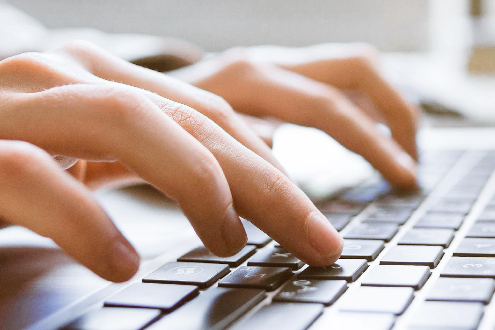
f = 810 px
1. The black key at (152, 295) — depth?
13cm
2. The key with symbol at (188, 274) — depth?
15cm
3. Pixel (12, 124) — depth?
14cm
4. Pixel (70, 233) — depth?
13cm
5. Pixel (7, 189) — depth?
13cm
